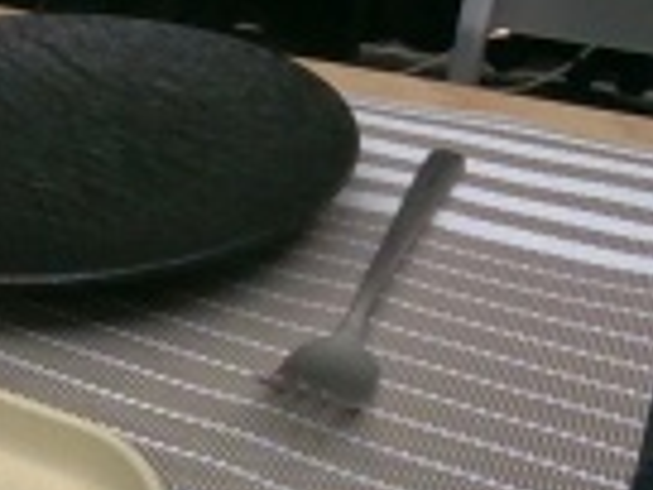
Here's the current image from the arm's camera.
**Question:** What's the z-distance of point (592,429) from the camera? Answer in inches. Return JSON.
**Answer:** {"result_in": 10.5}

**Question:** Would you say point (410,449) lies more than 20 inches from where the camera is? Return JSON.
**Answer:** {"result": false}

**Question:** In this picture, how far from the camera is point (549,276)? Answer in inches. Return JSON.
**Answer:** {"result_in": 13.0}

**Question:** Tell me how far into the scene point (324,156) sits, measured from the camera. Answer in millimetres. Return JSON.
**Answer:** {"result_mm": 341}

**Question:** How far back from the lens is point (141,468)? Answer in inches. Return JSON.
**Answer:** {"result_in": 8.4}

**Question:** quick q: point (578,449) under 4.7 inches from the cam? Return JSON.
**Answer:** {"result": false}

